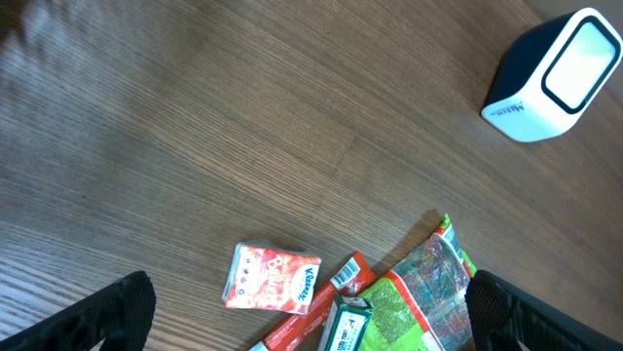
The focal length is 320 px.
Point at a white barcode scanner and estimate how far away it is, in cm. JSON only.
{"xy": [561, 59], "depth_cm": 32.3}
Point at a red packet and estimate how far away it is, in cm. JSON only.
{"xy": [274, 274], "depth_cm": 26.1}
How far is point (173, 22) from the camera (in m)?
0.263
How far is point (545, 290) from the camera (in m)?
0.430
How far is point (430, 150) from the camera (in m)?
0.358
